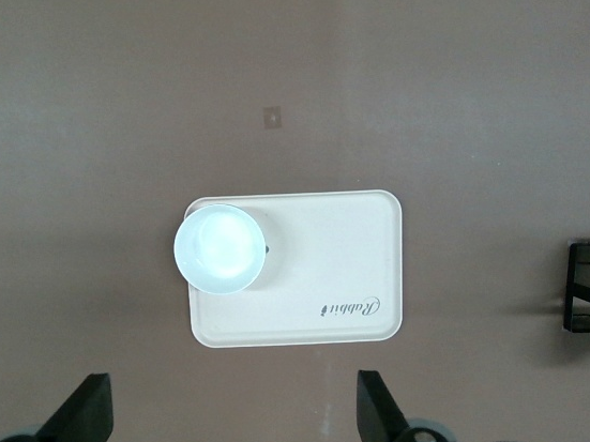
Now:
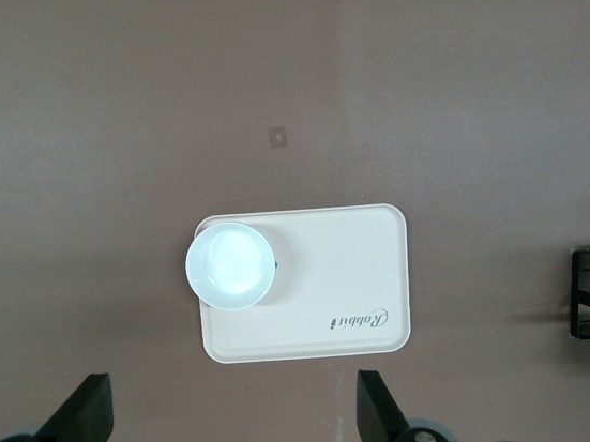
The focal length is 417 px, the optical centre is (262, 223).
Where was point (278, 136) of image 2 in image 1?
[273, 117]
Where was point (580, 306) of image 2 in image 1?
[575, 299]
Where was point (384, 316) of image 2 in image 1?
[376, 304]
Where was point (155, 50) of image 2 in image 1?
[147, 23]
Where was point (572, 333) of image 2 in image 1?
[565, 326]
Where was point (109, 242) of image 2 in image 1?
[97, 222]
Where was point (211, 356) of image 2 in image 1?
[199, 341]
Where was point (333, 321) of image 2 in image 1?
[324, 308]
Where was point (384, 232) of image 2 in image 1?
[379, 219]
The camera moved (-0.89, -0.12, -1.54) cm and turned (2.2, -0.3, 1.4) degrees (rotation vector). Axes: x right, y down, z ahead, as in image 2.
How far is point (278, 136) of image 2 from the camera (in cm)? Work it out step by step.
Same point in image 1: (273, 117)
Lens distortion: small
With the camera's turn undone = (273, 117) rotated by (-2.2, 0.3, -1.4) degrees = (273, 134)
Parallax in x = 273 - 278 = -5 px, too small to triangulate
Depth ≈ 59.5 cm
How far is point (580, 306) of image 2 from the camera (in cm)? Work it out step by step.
Same point in image 1: (575, 299)
Lens distortion: small
With the camera's turn undone = (575, 299) rotated by (-2.2, 0.3, -1.4) degrees = (583, 308)
Parallax in x = 583 - 580 = 3 px, too small to triangulate
Depth ≈ 60.9 cm
